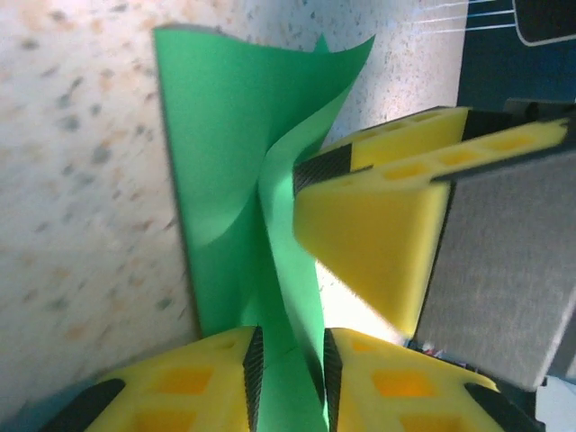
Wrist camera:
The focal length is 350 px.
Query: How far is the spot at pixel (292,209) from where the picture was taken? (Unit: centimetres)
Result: 11.9 centimeters
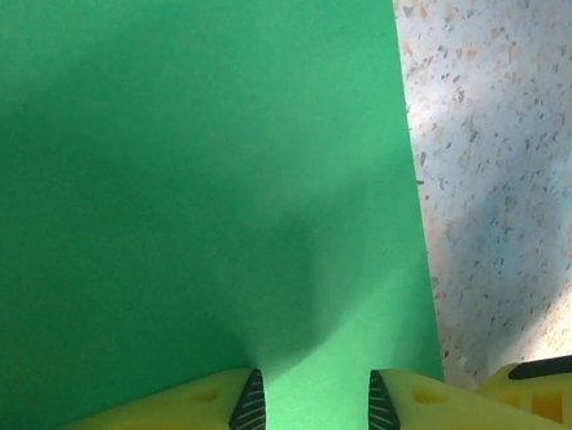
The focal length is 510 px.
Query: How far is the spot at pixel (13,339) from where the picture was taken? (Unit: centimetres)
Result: 6.5 centimeters
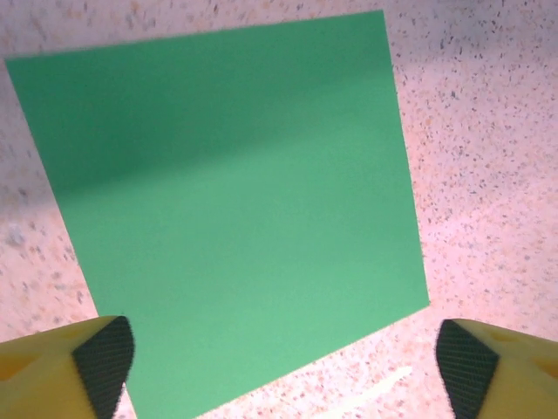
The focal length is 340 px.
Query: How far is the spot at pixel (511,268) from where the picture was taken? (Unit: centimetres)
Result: 25.7 centimeters
